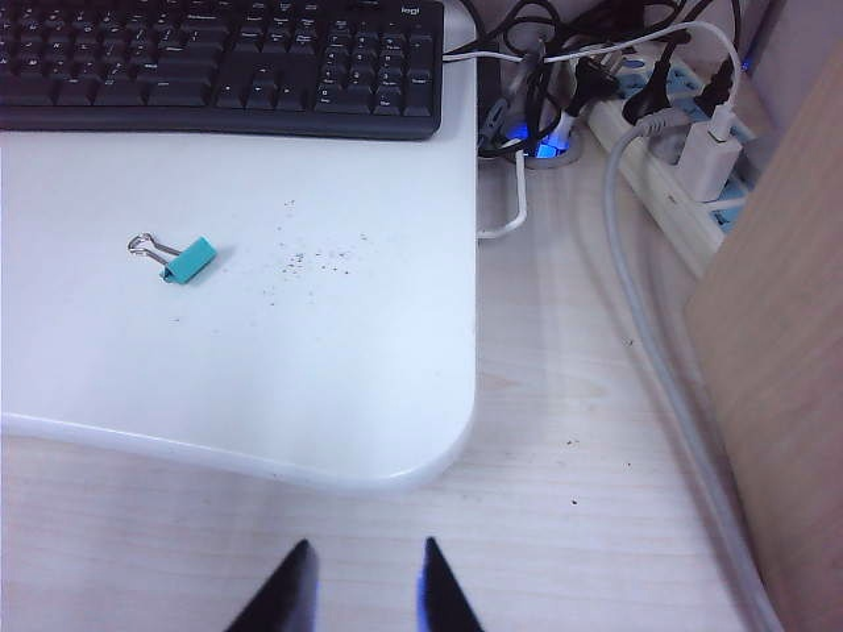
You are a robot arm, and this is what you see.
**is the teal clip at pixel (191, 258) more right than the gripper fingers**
no

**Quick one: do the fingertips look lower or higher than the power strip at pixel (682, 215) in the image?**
lower

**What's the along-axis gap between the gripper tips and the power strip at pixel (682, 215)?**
32.1 cm

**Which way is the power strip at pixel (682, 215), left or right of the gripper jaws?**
right

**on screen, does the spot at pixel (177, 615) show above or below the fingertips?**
below

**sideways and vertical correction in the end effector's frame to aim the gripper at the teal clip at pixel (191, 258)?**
11.8 cm to the left, 5.6 cm down

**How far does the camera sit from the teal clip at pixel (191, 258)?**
31.0 cm

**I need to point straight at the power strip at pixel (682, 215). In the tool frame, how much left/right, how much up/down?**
17.3 cm to the right, 7.3 cm down

